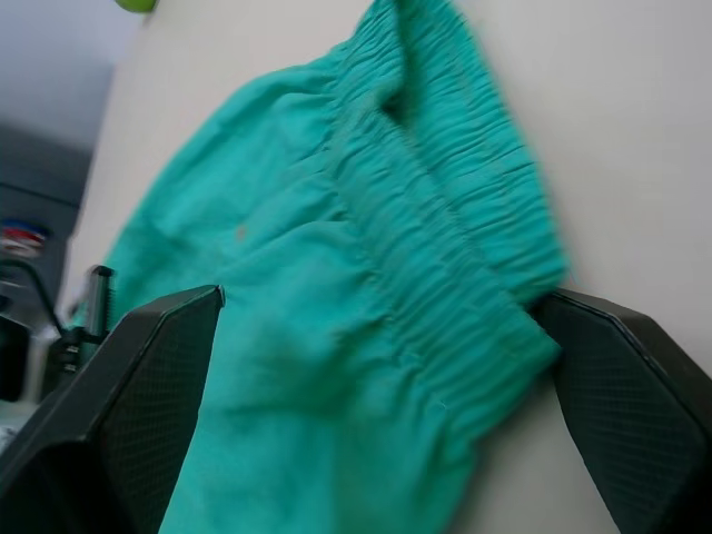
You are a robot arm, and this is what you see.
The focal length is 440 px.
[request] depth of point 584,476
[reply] 7.8 centimeters
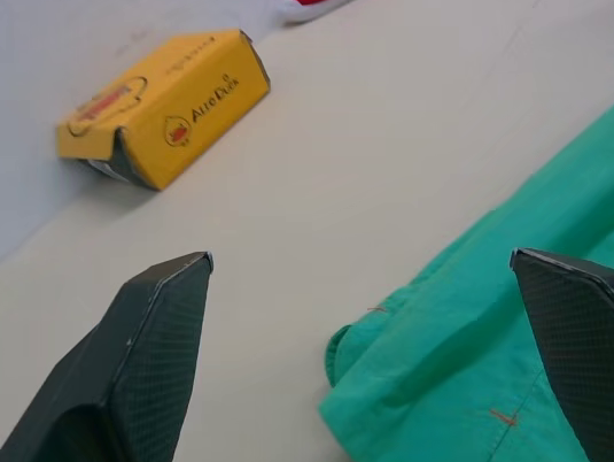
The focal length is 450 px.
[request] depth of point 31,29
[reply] 46.2 centimeters
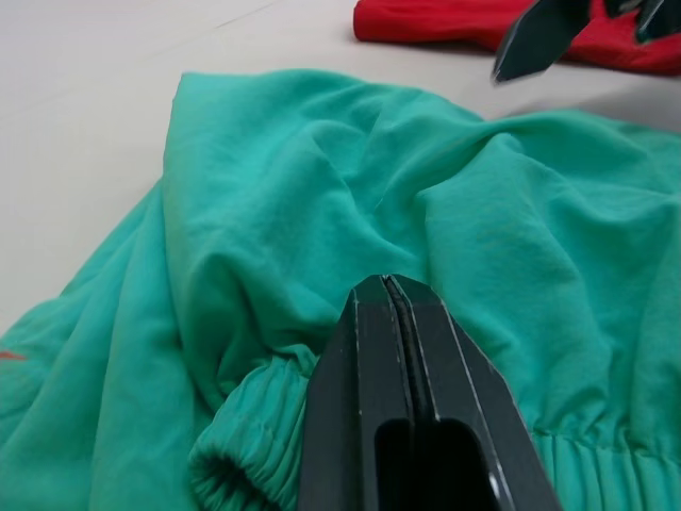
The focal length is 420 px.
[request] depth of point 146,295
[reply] 9.1 centimeters
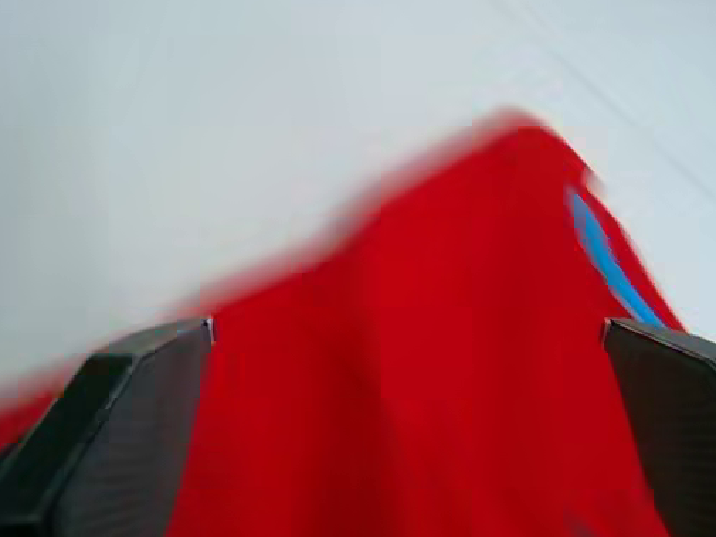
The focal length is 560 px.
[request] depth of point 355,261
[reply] 18.1 centimeters
